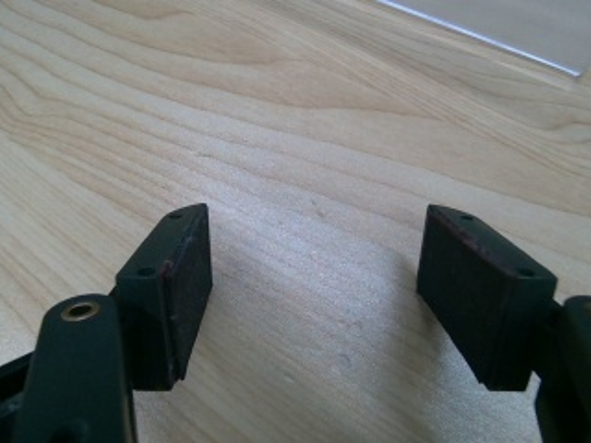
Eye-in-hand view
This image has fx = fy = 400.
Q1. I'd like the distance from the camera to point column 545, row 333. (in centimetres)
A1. 6.8

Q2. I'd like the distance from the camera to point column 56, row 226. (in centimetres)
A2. 12.1

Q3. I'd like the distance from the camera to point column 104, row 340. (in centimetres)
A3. 5.6

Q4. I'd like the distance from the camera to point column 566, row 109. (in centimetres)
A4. 14.4

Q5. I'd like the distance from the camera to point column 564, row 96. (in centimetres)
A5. 14.7

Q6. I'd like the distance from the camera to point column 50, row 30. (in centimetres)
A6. 16.2

